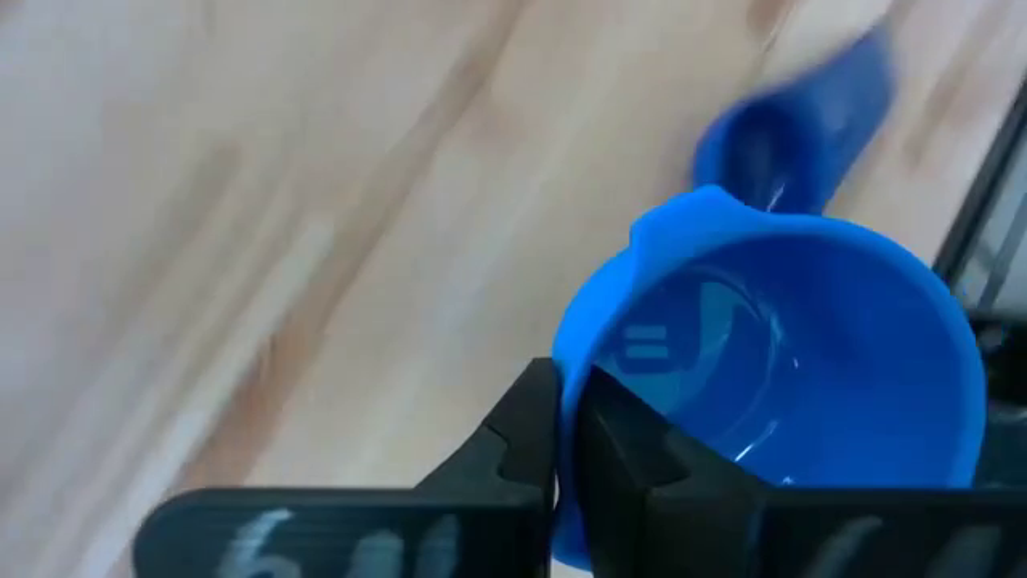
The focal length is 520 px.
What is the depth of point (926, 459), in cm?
9.7
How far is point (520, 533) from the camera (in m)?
0.036
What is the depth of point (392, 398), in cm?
15.8
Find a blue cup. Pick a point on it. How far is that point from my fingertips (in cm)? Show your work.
Where the fingertips would meet: pixel (565, 384), depth ≈ 11.0 cm
Blue cup: pixel (767, 320), depth ≈ 12.3 cm
Forward = object depth − fingertip depth = 12.3 − 11.0 = 1.3 cm
Right of the fingertips ≈ 4.9 cm
Down from the fingertips ≈ -1.3 cm
Straight-line distance = √(forward² + right² + down²) = √(1.3² + 4.9² + (-1.3)²) = 5.2 cm
